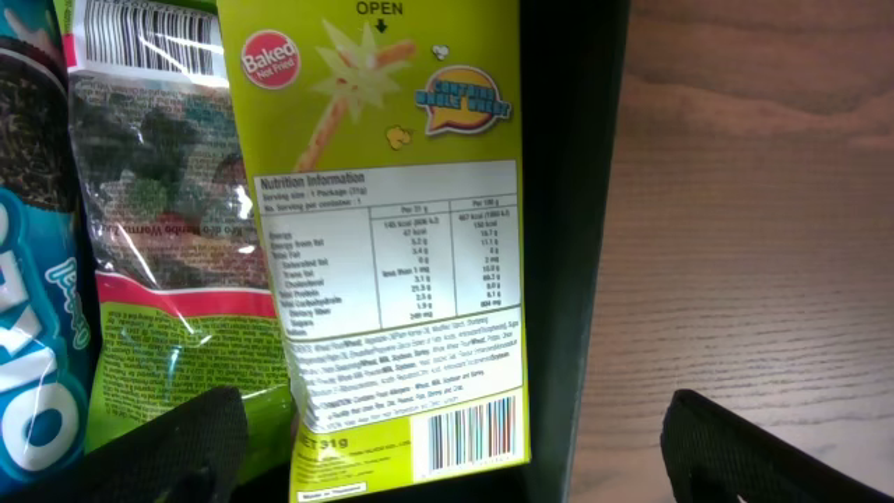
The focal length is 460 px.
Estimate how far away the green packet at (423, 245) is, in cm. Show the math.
Real span ~ 7.2 cm
Endpoints: (266, 250), (521, 242)
Apparent span = sqrt((521 - 266)**2 + (250 - 242)**2) = 255 px
Distance = focal length * real span / apparent span = 460 * 7.2 / 255 = 13.0 cm
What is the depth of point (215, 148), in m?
0.143
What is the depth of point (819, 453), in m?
0.278
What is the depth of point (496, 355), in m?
0.141
